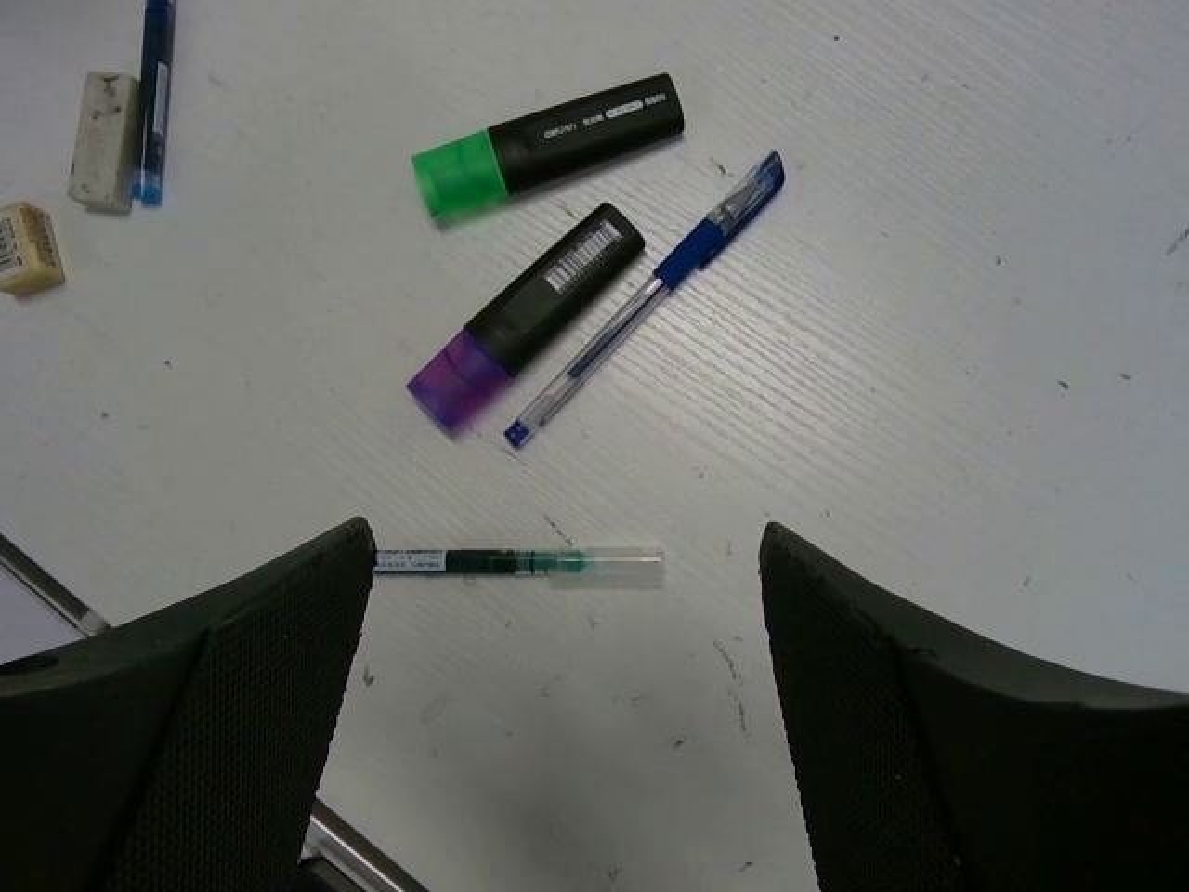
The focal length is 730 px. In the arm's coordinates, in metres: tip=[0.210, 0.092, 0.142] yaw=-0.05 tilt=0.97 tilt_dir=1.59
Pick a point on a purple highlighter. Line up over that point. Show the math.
Purple highlighter: pixel (496, 344)
Where the gripper would land: (611, 526)
Offset right in the picture ≈ -0.041 m
Offset up in the picture ≈ 0.067 m
Picture right, in the arm's axes = (cos(yaw), sin(yaw)) = (cos(-0.05), sin(-0.05)) = (0.999, -0.050)
Picture up, in the arm's axes = (-sin(yaw), cos(yaw)) = (0.050, 0.999)
Move = offset right × picture right + offset up × picture up = -0.041 × (0.999, -0.050) + 0.067 × (0.050, 0.999) = (-0.038, 0.069) m
New position = tip + move = (0.210, 0.092) + (-0.038, 0.069) = (0.172, 0.161) m
Distance to move = √((-0.038)² + 0.069²) = 0.079 m
Lined up before moving (within 0.02 m)? 0.079 ≥ 0.02, so no
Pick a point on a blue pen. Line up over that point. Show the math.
Blue pen: pixel (762, 184)
Where the gripper would land: (611, 526)
Offset right in the picture ≈ 0.058 m
Offset up in the picture ≈ 0.129 m
Picture right, in the arm's axes = (cos(yaw), sin(yaw)) = (cos(-0.05), sin(-0.05)) = (0.999, -0.050)
Picture up, in the arm's axes = (-sin(yaw), cos(yaw)) = (0.050, 0.999)
Move = offset right × picture right + offset up × picture up = 0.058 × (0.999, -0.050) + 0.129 × (0.050, 0.999) = (0.064, 0.126) m
New position = tip + move = (0.210, 0.092) + (0.064, 0.126) = (0.274, 0.218) m
Distance to move = √(0.064² + 0.126²) = 0.141 m
Lined up before moving (within 0.02 m)? 0.141 ≥ 0.02, so no
